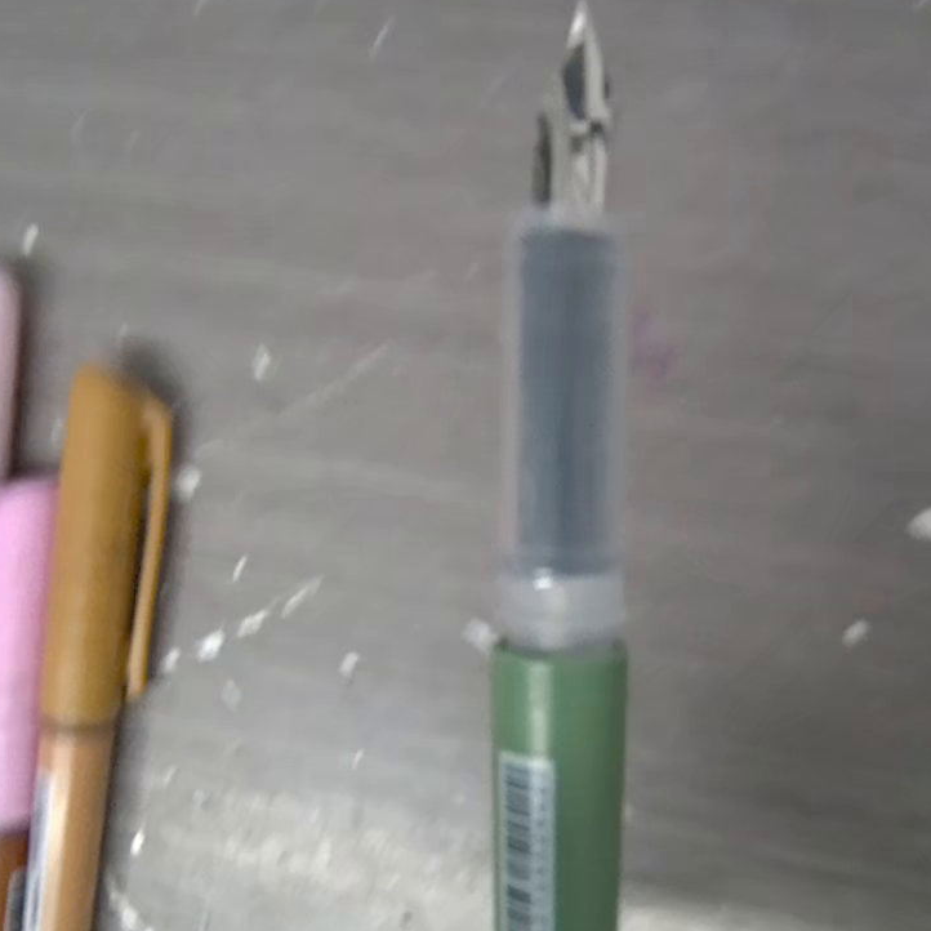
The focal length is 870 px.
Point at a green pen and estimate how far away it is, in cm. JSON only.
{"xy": [557, 591], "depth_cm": 7.0}
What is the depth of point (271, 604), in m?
0.16
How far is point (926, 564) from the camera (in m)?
0.14
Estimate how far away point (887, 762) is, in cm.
14.2
